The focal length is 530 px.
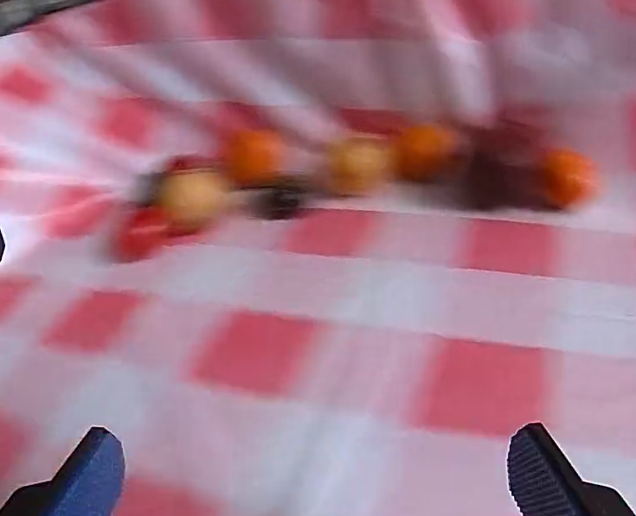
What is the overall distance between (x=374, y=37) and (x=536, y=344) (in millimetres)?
246

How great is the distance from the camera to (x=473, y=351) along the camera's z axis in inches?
9.51

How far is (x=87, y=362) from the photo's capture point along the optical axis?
278mm

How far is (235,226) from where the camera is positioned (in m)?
0.376

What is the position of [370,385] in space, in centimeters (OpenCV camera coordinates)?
(2.4, 5.7, 23.5)

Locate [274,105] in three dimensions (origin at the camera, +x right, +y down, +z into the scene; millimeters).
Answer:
(-35, -125, 425)

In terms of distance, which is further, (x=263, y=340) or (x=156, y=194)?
(x=156, y=194)

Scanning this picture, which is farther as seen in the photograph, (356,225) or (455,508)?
(356,225)

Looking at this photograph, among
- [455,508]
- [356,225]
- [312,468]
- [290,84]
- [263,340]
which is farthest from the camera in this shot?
[290,84]

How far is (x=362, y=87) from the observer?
15.48 inches

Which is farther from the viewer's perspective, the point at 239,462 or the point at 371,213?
the point at 371,213

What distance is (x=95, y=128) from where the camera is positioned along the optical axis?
0.445m

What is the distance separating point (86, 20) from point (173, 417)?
1.308 ft

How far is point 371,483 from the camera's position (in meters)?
0.192

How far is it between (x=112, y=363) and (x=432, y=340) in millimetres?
171

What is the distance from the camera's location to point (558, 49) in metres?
0.321

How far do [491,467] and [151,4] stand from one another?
1.407 ft

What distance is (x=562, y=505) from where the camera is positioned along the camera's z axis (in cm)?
8.1

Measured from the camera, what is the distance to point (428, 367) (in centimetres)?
23.8

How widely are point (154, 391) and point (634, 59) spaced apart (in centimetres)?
36.2

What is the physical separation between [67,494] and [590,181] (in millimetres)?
329

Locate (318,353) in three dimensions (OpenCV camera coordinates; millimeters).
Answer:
(0, 47, 257)

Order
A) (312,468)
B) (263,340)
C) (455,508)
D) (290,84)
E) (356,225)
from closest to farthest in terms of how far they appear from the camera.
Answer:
1. (455,508)
2. (312,468)
3. (263,340)
4. (356,225)
5. (290,84)
